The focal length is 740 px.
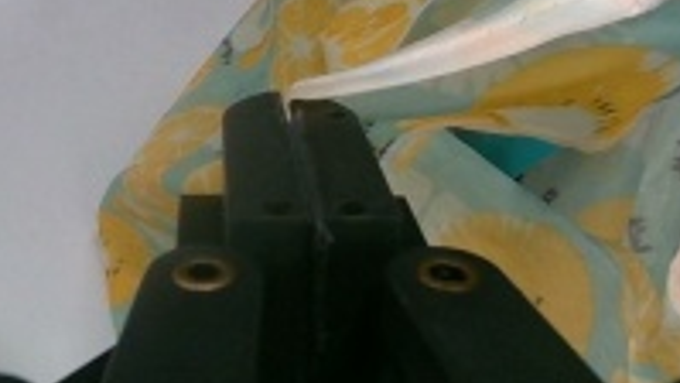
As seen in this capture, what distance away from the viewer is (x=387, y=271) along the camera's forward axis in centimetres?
7.6

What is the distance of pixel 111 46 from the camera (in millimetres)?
364

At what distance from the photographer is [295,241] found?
0.268ft

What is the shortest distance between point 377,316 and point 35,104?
296 mm

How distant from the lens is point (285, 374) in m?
0.08

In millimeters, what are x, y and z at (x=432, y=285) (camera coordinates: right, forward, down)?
(8, 74, 9)

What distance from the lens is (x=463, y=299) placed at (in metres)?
0.07

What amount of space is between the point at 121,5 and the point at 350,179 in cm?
32.8

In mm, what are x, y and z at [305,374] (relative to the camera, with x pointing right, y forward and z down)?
(-4, 86, 20)

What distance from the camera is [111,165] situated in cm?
33.6

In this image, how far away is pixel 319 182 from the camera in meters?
0.09

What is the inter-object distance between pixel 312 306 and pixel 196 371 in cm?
2.5

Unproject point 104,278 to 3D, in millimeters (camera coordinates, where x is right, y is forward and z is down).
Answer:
(-101, 311, 38)

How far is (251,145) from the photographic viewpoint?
0.10 meters

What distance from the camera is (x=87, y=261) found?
311mm

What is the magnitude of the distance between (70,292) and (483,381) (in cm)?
27.2
